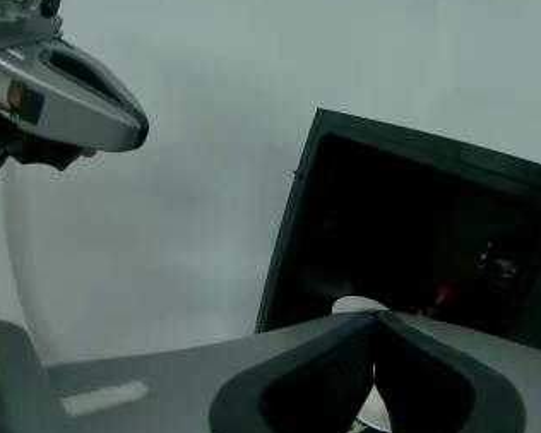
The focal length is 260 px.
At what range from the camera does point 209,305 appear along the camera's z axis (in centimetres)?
78.4

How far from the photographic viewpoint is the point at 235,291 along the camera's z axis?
0.796 metres

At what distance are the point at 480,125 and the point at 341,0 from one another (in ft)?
1.636

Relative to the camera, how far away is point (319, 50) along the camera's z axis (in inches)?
22.89

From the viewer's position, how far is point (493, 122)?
1.440 ft

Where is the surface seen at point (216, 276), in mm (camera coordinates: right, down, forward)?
(-151, 162, 752)

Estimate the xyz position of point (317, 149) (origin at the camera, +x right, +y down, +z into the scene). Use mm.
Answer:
(67, -100, 380)

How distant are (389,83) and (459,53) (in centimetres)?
23.5

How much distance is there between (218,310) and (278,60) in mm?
698

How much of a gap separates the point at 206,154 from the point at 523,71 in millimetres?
799

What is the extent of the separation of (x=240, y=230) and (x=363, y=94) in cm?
51.5

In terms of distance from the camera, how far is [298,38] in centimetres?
55.6

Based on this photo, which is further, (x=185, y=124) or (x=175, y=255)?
(x=175, y=255)

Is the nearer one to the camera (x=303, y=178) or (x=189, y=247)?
(x=303, y=178)

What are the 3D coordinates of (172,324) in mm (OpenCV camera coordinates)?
(-292, 301, 763)

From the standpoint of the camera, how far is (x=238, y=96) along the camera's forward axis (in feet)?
1.904

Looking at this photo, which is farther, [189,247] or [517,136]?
[189,247]

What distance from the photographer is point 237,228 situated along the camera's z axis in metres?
0.718

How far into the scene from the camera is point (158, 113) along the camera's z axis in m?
0.546

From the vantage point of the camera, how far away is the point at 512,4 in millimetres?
348

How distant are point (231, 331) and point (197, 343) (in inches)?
4.39
